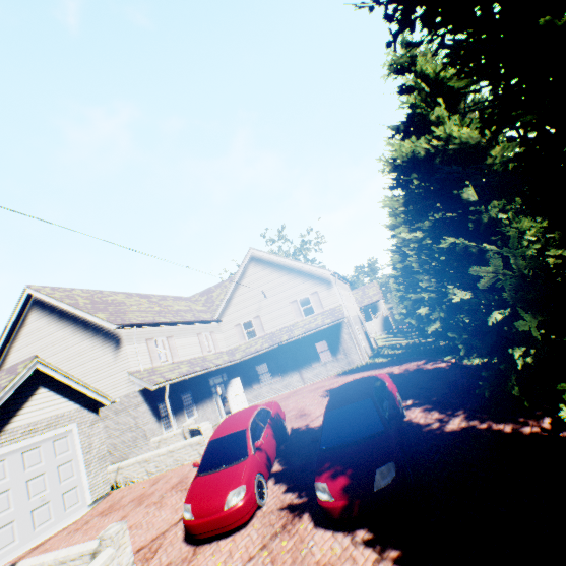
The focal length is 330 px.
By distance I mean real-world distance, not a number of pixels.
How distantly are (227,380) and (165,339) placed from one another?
662 centimetres

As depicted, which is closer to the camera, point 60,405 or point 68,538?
point 68,538

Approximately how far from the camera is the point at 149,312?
2180 cm

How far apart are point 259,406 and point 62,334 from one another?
552 inches

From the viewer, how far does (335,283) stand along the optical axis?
2469 cm

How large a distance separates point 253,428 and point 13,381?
8522mm

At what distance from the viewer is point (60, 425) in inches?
512

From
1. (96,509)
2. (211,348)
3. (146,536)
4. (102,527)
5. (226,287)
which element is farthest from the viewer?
(226,287)

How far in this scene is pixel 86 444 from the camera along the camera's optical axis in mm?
13638

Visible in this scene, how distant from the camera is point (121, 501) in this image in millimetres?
12237

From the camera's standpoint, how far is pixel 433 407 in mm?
9398

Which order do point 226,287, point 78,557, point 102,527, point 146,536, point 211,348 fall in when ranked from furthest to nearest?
point 226,287
point 211,348
point 102,527
point 146,536
point 78,557

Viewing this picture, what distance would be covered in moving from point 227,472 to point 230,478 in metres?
0.28

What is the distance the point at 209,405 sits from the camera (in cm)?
2175

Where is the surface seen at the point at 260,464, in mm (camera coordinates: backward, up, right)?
(-8915, -4849, -575)

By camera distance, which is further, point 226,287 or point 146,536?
point 226,287

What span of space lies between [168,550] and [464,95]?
11126mm

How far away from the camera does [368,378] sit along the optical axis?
9192 mm

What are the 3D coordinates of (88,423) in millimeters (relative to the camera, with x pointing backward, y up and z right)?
(-14040, -5795, -8009)

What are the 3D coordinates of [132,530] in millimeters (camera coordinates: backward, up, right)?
(-9616, -6972, -4210)

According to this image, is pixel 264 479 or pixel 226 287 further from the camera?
pixel 226 287

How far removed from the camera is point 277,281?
2563 cm

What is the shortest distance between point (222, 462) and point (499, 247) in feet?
30.3
